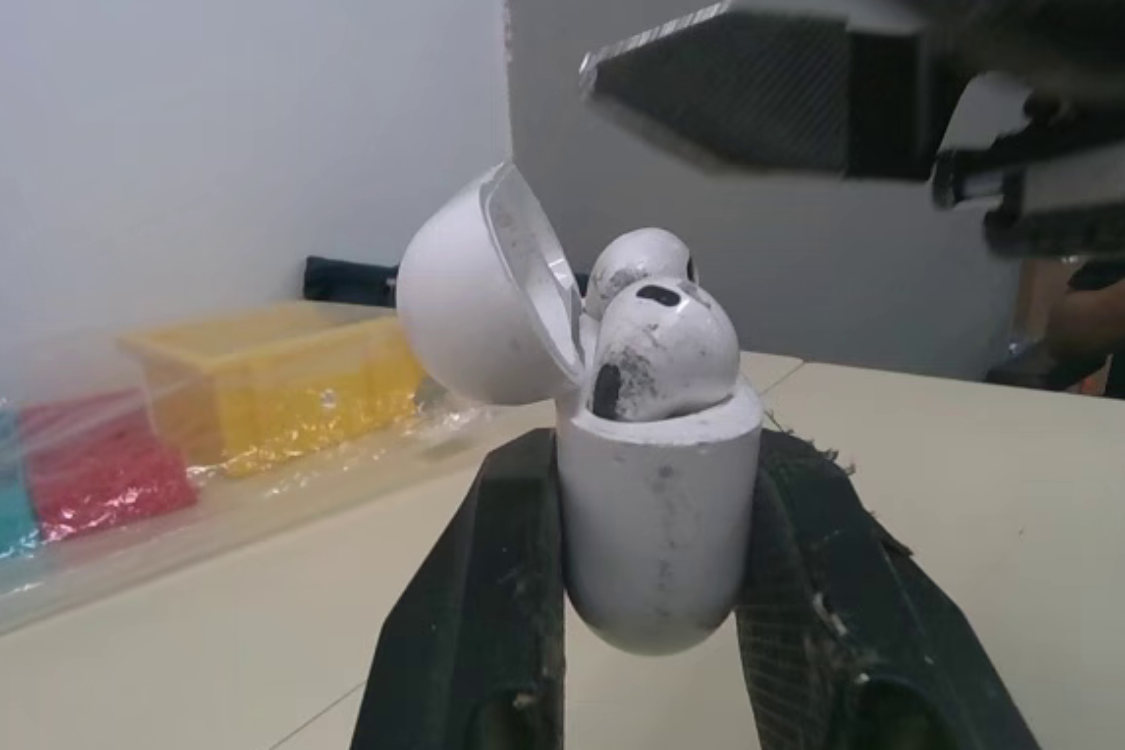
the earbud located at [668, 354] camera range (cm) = 7.0
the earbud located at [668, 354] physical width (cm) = 1.3
